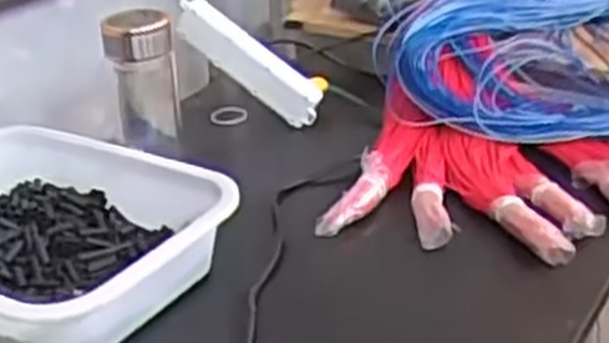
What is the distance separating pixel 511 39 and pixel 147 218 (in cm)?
53.8

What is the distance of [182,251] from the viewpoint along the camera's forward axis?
0.75 meters

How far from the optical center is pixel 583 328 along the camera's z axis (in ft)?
2.47

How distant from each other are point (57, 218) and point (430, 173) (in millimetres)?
361

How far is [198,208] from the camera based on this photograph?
0.83 metres

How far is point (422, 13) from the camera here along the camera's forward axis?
1169mm

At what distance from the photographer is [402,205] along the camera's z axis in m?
0.95

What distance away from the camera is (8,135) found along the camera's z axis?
3.080ft

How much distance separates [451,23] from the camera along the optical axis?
114.4 cm

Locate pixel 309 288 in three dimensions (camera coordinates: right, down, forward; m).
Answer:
(0.004, 0.100, 0.814)

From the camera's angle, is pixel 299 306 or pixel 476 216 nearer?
pixel 299 306

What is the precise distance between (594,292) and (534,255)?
0.215 ft

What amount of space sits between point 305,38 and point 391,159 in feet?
1.19

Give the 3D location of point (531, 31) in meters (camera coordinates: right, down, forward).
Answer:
(0.295, -0.181, 1.210)

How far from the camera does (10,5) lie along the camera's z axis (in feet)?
3.25

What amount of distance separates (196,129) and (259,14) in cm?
35.6

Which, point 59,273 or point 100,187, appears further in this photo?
point 100,187

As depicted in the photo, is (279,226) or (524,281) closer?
(524,281)

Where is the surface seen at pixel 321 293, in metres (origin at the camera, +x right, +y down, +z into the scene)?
(0.015, 0.104, 0.809)

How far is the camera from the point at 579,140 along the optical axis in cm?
100.8

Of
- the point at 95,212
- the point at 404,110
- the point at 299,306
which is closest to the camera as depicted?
the point at 299,306

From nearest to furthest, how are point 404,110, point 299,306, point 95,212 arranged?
point 299,306 < point 95,212 < point 404,110

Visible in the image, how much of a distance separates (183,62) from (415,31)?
12.49 inches
